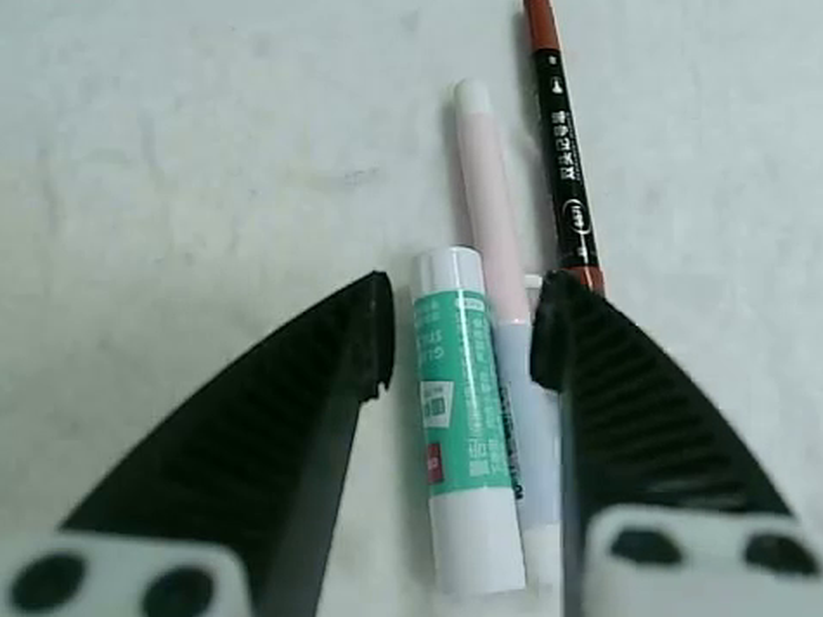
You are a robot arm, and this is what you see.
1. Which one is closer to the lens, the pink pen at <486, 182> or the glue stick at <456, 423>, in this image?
glue stick
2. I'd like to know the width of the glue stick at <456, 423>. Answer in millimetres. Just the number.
22
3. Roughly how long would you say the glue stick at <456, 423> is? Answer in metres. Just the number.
0.096
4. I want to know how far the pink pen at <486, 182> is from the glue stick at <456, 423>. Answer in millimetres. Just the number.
85
